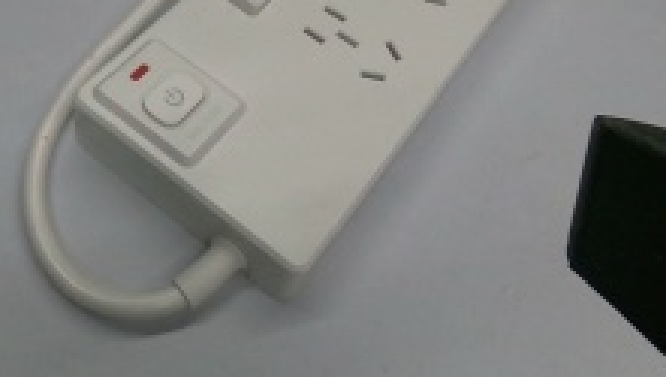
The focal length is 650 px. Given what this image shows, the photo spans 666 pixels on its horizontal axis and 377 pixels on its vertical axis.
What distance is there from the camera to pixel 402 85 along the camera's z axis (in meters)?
0.215

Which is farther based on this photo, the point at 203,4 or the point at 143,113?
the point at 203,4

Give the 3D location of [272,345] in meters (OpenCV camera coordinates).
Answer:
(-0.018, 0.045, 0.193)

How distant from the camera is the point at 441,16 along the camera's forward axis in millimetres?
233

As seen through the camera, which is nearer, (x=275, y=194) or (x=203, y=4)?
(x=275, y=194)

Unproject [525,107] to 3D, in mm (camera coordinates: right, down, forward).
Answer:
(70, -31, 257)

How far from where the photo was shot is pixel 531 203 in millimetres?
238

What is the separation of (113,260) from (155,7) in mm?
91

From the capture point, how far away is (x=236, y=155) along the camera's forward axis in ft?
0.618

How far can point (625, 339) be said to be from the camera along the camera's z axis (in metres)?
0.225

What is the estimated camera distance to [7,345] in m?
0.171

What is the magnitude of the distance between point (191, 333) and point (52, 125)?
0.079 m

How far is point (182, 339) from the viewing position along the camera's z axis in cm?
18.6

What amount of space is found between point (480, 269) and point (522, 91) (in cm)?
7.7

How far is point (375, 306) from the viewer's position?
20.7 centimetres

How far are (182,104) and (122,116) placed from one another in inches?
0.71

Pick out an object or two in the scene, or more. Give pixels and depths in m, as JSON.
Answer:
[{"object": "power strip", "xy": [326, 58], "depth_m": 0.212}]

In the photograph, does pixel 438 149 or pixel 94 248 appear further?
pixel 438 149
